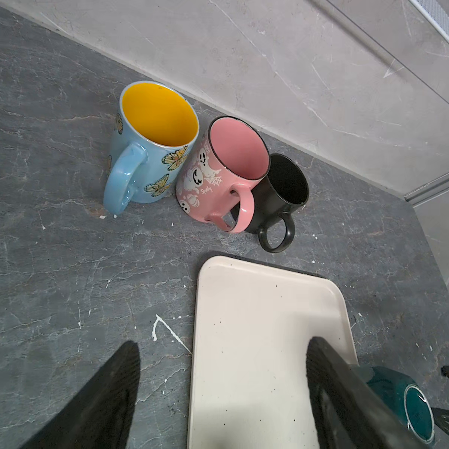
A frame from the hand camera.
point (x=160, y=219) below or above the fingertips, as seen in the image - above
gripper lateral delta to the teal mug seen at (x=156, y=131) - 8.3 centimeters left
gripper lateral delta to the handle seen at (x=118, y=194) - 9.9 centimeters left
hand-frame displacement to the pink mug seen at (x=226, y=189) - 0.5 centimeters right, 2.1 centimeters down, 21.2 centimeters forward
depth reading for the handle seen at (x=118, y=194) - 24.0 centimeters
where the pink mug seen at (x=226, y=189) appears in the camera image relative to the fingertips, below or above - above
